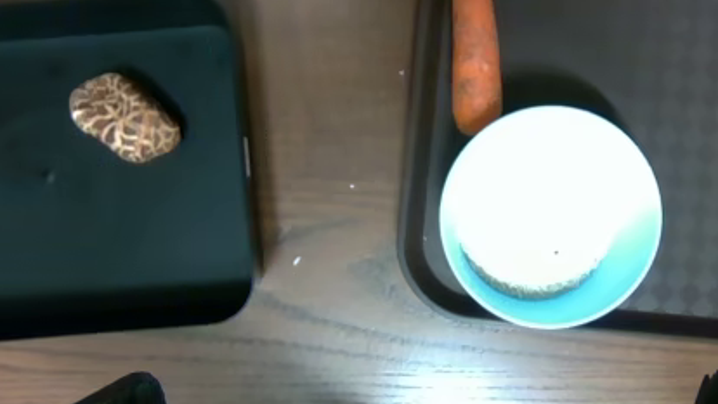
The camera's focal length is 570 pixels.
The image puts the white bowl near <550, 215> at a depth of 32.3 cm.
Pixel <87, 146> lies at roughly 37.2 cm from the camera.
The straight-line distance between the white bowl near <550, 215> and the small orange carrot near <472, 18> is 12.4 cm.
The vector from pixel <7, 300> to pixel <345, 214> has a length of 22.0 cm.
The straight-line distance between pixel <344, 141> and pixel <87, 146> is 15.9 cm.
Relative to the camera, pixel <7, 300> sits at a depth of 38.3 cm.
